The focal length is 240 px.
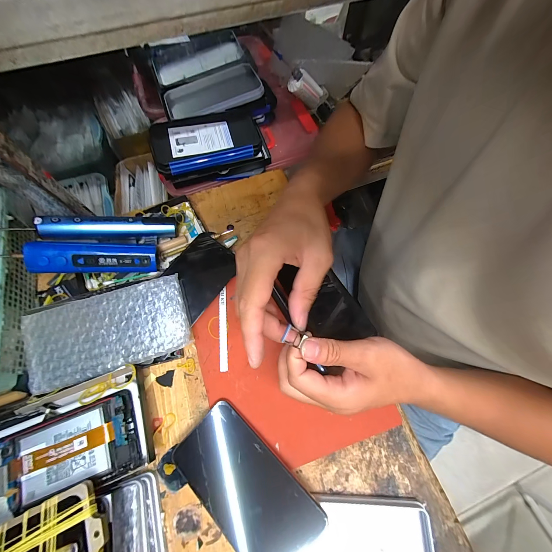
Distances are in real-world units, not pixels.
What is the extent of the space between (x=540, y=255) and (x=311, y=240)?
0.17 metres

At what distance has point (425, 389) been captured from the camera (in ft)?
0.69

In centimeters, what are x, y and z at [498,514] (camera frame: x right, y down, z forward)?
(70.2, 75.3, 76.2)

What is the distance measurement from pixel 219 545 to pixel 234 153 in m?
0.50

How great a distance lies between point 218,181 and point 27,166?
0.801ft

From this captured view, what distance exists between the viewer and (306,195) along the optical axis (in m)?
0.22

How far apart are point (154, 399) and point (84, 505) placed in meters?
0.10

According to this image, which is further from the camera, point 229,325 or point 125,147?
point 125,147

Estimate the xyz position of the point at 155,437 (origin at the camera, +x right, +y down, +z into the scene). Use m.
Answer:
(-0.133, 0.178, 0.267)

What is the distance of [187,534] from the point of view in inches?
9.44

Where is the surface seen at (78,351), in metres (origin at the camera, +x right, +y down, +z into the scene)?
(-0.223, 0.085, 0.272)

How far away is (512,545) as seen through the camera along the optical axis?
2.398 ft

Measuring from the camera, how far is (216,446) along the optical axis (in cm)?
25.3

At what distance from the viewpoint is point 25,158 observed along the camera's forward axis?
0.820ft

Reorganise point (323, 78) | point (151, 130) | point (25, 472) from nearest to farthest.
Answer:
1. point (25, 472)
2. point (151, 130)
3. point (323, 78)

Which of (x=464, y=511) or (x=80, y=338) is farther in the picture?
(x=464, y=511)

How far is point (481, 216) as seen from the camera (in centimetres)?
20.9

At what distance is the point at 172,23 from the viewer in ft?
0.70

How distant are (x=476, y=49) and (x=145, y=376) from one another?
44.5 cm

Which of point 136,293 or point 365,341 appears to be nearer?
point 365,341

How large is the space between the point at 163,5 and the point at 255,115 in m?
0.27

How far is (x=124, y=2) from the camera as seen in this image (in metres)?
0.19

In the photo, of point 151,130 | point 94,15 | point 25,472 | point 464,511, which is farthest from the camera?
point 464,511
